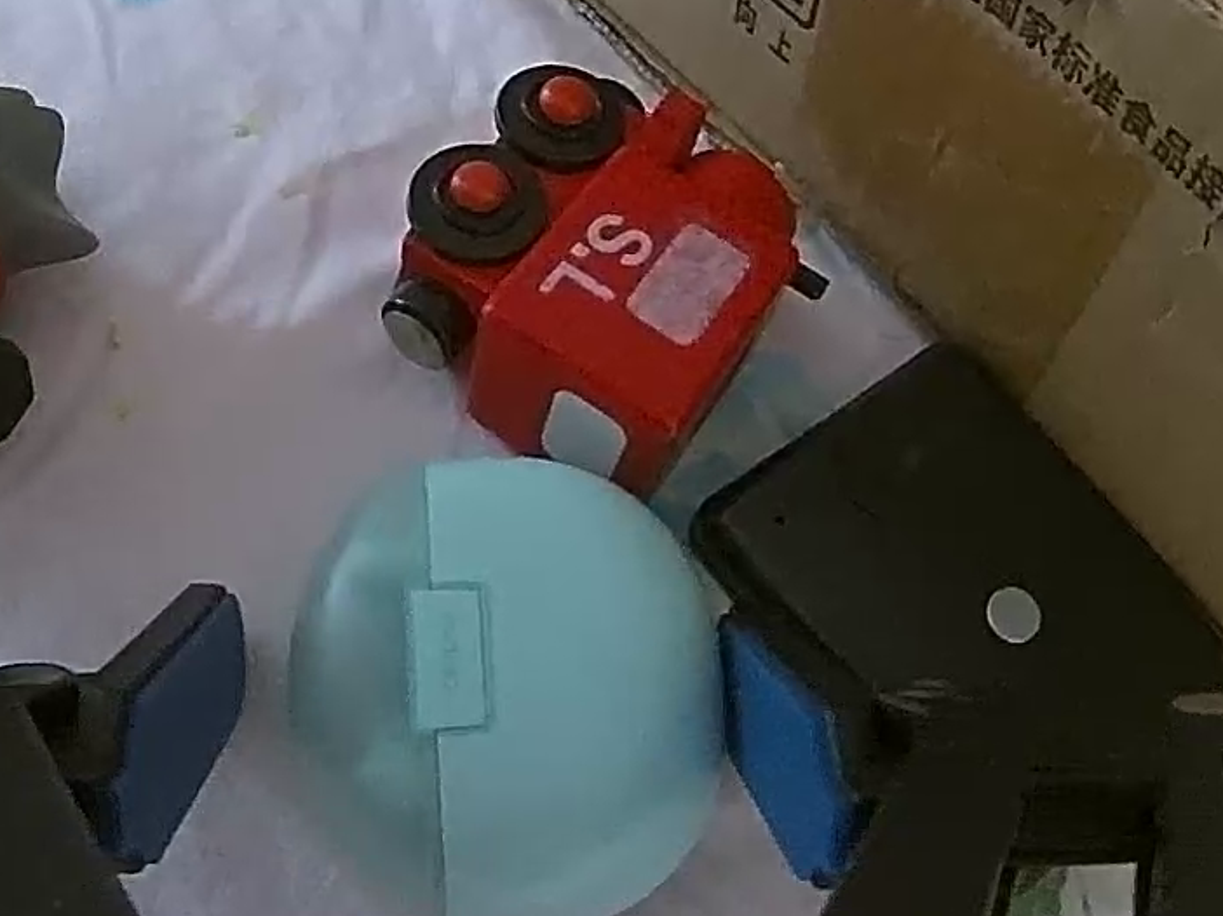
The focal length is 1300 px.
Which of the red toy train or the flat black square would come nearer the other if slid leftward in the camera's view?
the flat black square
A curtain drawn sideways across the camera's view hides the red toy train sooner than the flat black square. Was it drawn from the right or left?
left
